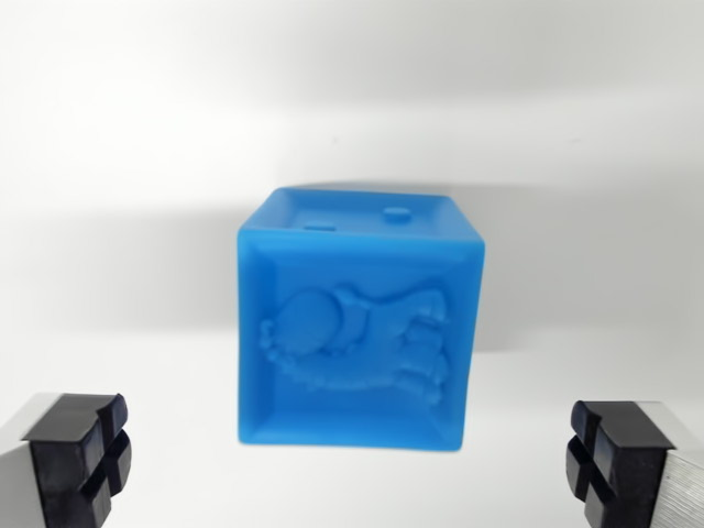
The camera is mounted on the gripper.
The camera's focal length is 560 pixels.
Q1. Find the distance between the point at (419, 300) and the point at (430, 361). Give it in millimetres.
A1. 15 mm.

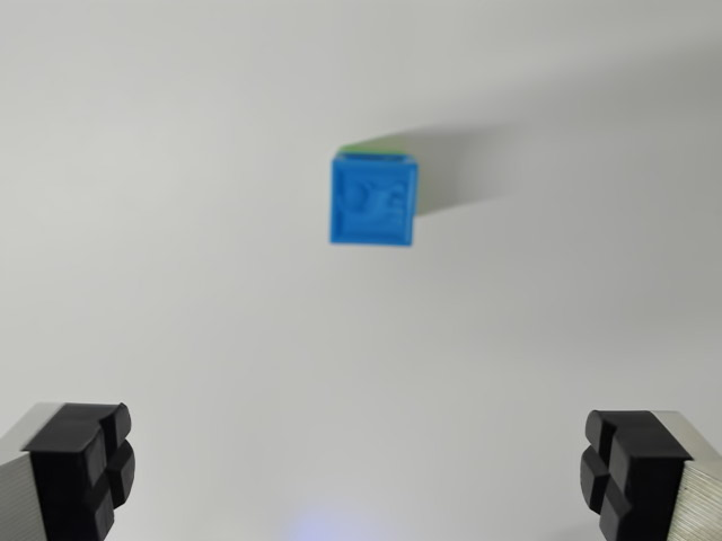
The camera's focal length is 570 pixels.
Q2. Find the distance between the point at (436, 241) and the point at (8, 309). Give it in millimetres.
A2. 365 mm.

